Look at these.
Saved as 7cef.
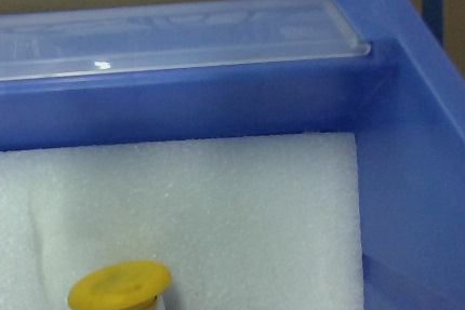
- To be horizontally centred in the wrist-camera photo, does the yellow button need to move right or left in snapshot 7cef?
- right
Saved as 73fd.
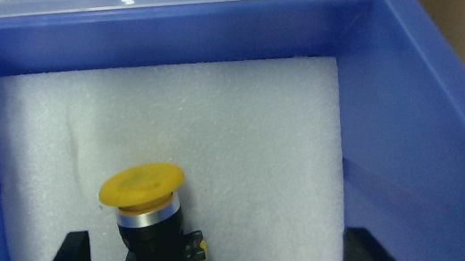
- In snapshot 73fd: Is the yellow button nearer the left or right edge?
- left
